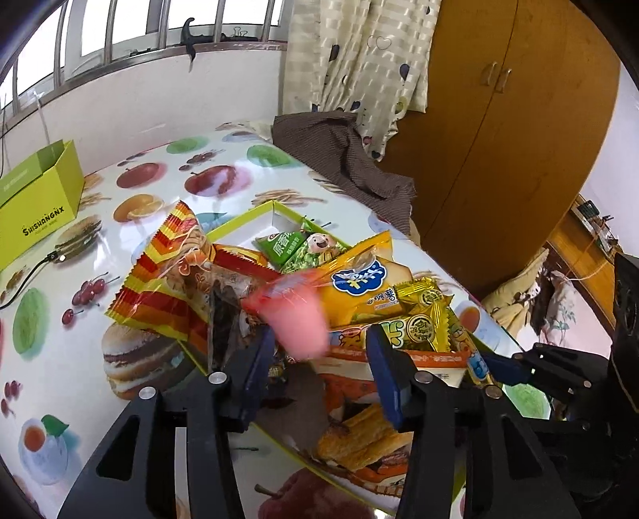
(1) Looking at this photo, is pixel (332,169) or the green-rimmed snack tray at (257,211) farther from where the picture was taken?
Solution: Pixel (332,169).
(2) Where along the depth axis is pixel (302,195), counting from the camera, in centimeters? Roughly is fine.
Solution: About 31 cm.
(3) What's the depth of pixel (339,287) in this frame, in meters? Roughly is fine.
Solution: About 0.16 m.
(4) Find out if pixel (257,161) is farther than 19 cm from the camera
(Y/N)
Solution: Y.
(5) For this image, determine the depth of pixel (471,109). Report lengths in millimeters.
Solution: About 569 mm.
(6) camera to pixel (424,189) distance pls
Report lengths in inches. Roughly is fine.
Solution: About 34 in.
